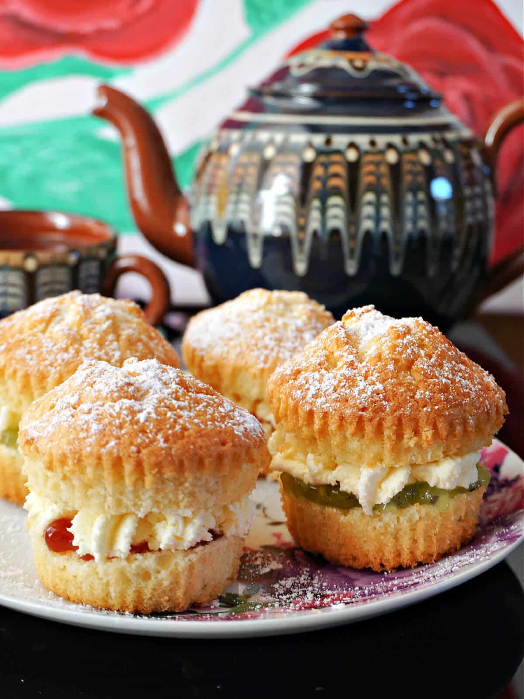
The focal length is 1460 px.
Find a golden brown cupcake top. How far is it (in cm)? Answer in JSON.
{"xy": [138, 440], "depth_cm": 41.2}
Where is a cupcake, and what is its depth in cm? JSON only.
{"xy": [383, 440], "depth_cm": 43.5}
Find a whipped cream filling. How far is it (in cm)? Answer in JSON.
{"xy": [141, 528], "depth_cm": 41.7}
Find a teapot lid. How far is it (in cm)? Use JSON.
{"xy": [346, 72], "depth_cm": 61.9}
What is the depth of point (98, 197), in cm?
83.1
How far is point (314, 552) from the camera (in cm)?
45.9
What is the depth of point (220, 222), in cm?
63.2
